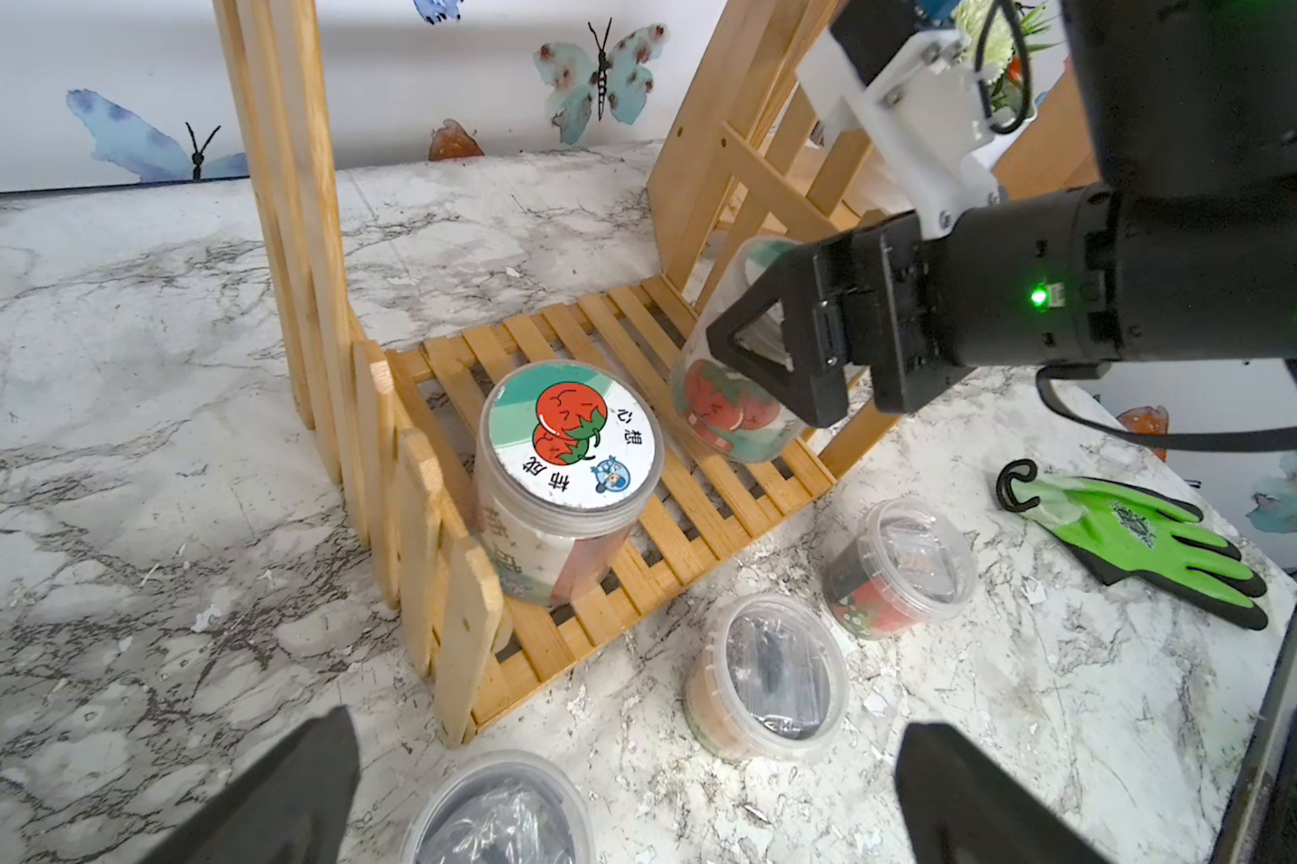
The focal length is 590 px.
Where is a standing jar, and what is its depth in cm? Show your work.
Location: (568, 436)
Endpoints: (569, 361), (569, 601)
Size in pixels = 601 − 361 = 240 px
True size ≈ 11.1 cm
Depth = focal length × true size ÷ size in pixels = 590 × 11.1 ÷ 240 = 27.3 cm
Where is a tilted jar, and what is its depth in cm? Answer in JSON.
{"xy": [730, 421], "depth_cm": 31.1}
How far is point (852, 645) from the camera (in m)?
0.365
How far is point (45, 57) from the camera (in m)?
0.358
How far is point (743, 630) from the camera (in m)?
0.279
